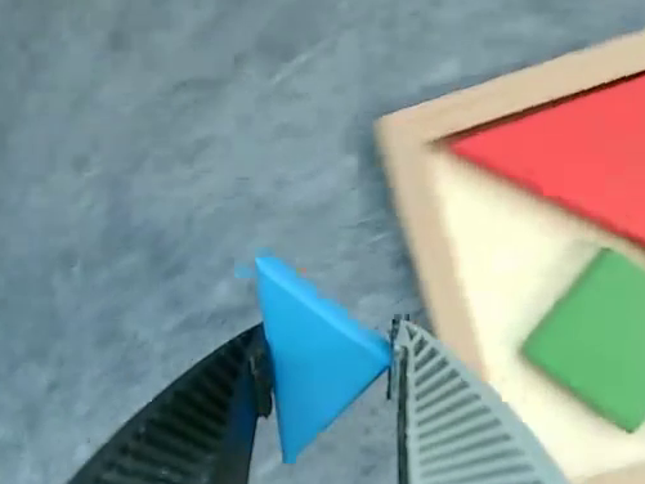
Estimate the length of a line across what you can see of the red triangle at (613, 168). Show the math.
Physical size ≈ 3.8 cm
Edges: (588, 94), (638, 240)
Size in the image = sqrt((638 - 588)^2 + (240 - 94)^2) = 154 px
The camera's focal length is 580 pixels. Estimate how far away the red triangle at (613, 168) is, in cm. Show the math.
Depth = focal length * physical size / size in the image = 580 * 3.8 / 154 = 14.3 cm
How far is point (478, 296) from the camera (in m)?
0.159
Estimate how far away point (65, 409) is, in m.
0.179
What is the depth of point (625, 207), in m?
0.145
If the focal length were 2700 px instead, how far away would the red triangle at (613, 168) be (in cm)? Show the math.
Depth = focal length * physical size / size in the image = 2700 * 3.8 / 154 = 66.6 cm
